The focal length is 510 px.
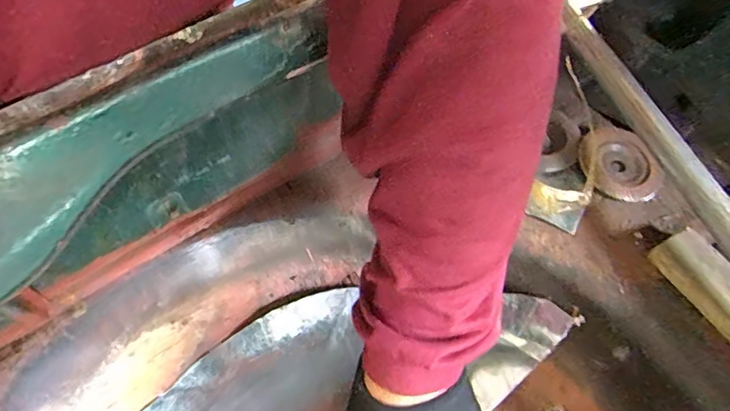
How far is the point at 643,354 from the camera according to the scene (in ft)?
1.421

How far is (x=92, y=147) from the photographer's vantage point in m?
0.235

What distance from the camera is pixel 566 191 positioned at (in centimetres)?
43.2

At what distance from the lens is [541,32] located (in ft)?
0.722

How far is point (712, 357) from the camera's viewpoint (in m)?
0.401

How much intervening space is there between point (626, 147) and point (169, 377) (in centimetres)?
52.8

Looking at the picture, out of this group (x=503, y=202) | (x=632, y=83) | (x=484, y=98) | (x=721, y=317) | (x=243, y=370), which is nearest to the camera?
(x=484, y=98)

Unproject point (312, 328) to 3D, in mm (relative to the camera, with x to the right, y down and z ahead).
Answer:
(-56, 133, 550)

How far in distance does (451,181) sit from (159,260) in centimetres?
32.7

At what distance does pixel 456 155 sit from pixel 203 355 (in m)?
0.410

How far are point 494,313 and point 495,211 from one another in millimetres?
88

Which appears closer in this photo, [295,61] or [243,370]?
[295,61]

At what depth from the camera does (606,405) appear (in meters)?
0.482

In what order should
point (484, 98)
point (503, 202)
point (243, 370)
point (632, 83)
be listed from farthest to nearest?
point (243, 370)
point (632, 83)
point (503, 202)
point (484, 98)

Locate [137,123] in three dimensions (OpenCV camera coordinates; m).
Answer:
(-0.109, -0.039, 0.244)

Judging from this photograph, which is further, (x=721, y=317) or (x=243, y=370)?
(x=243, y=370)

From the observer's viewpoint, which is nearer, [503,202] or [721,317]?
[503,202]

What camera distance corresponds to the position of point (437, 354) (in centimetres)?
31.0

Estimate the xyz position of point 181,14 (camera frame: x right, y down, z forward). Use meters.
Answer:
(-0.091, -0.095, 0.252)

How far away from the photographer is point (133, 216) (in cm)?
38.4

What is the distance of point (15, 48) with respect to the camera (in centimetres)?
20.7

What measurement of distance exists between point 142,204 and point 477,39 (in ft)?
0.910

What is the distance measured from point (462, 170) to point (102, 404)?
455 mm
